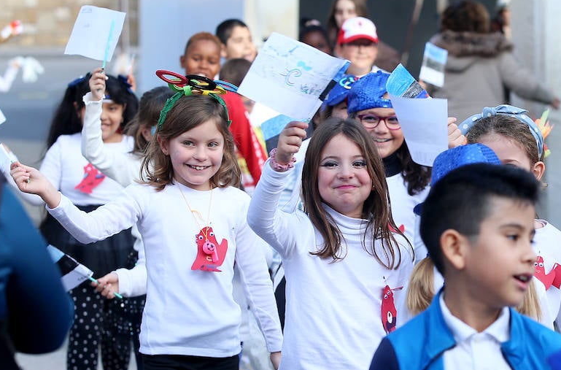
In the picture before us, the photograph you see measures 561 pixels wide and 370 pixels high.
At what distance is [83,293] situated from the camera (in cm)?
597

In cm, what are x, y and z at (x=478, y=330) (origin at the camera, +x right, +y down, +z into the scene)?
(46, 34, 285)

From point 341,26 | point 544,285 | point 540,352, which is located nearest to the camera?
point 540,352

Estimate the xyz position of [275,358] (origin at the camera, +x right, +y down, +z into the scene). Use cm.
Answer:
(-2, 63, 453)

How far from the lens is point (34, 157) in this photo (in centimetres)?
1614

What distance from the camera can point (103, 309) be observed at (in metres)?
5.99

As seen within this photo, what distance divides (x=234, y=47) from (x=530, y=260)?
17.2 feet

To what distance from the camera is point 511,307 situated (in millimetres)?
2952

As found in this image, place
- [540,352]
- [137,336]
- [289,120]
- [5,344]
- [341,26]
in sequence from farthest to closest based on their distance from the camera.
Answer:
1. [341,26]
2. [137,336]
3. [289,120]
4. [540,352]
5. [5,344]

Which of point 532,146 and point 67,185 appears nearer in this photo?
point 532,146

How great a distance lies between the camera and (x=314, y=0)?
16.4 meters

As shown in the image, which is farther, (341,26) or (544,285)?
(341,26)

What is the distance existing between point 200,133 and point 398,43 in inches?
489

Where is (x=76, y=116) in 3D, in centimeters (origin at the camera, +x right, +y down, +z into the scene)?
(-100, -34, 616)

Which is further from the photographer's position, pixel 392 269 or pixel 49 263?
pixel 392 269

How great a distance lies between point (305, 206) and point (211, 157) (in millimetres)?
540

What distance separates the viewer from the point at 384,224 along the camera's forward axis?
164 inches

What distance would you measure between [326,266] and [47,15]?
111 feet

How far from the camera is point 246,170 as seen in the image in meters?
6.45

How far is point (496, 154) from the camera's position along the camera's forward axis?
4.00m

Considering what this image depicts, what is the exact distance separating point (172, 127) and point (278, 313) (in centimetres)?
82

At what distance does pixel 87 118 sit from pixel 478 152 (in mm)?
2254

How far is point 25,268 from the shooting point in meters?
2.38
